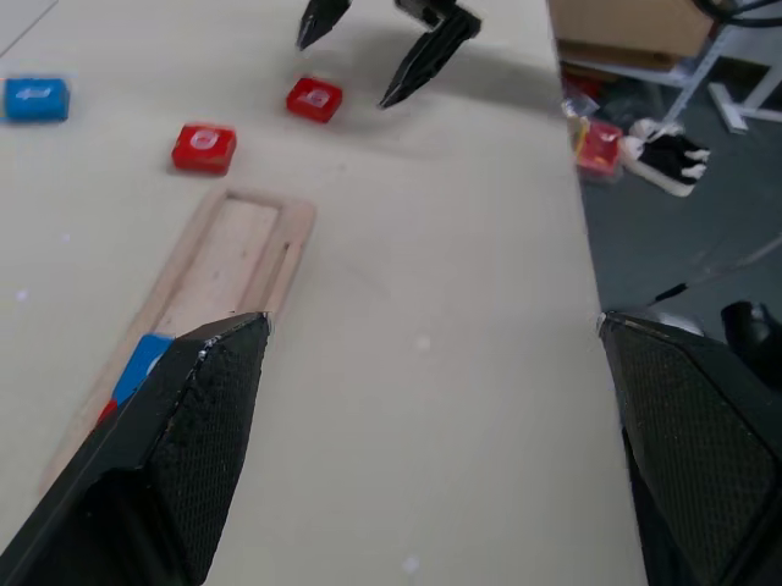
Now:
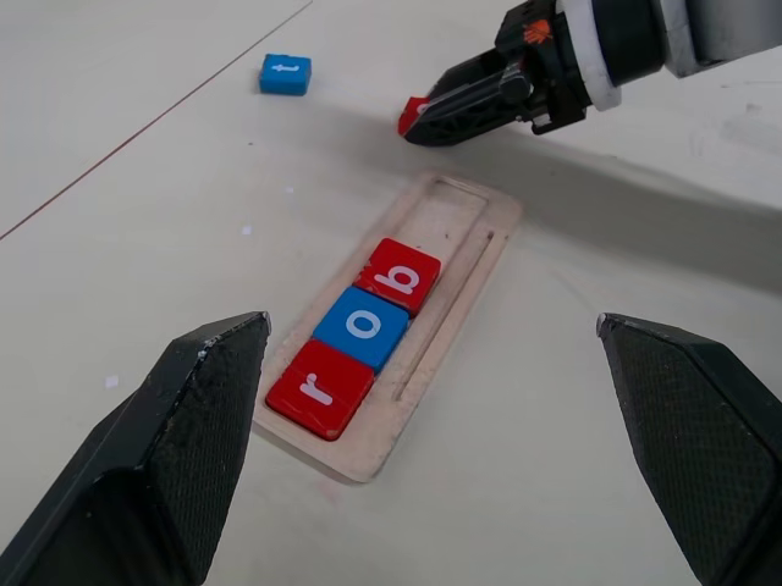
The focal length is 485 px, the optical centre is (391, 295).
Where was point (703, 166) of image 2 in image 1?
[478, 135]
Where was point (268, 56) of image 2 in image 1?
[9, 82]
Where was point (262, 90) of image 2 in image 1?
[11, 121]
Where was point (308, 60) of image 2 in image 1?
[59, 80]
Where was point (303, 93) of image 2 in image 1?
[63, 118]
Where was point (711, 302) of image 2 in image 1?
[492, 267]
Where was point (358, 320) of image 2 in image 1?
hidden
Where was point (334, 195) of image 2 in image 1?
[116, 235]
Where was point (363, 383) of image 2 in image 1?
hidden
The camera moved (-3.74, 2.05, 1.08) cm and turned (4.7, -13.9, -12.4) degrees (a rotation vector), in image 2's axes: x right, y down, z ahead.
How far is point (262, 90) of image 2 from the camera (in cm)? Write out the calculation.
In image 1: (11, 121)
Lens distortion: too large to triangulate
Depth by eye ≈ 29.7 cm
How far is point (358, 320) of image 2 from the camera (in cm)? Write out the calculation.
In image 1: hidden, so can't triangulate
Depth by eye ≈ 20.0 cm
